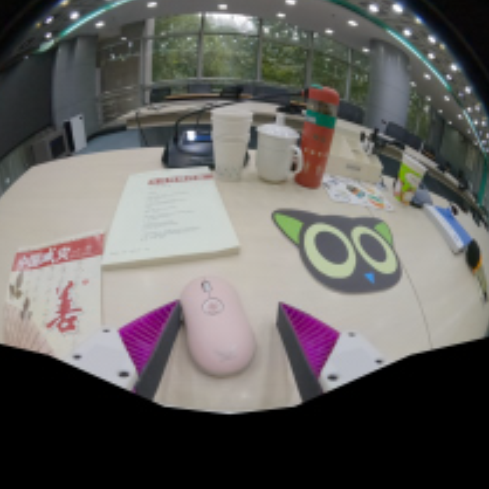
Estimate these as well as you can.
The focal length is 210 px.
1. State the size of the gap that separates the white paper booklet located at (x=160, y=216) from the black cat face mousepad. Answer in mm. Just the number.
73
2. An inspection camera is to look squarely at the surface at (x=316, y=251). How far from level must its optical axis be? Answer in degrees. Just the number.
89
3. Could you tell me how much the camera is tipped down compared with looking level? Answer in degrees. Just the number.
44
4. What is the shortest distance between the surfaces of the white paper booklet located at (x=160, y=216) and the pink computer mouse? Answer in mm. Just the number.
58
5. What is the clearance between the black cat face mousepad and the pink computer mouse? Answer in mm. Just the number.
116
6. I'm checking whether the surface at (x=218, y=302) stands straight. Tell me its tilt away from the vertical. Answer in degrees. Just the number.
80
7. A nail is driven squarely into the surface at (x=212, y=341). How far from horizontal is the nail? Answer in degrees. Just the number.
72
